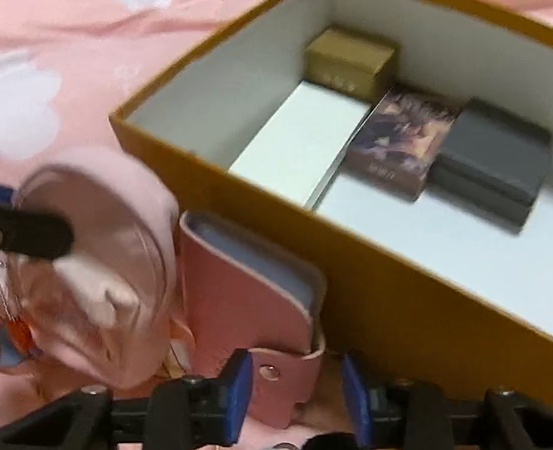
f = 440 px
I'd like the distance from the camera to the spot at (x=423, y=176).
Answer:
About 28.5 centimeters.
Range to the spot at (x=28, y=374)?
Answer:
About 23.1 centimeters.
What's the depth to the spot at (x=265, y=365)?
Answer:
About 18.9 centimeters.
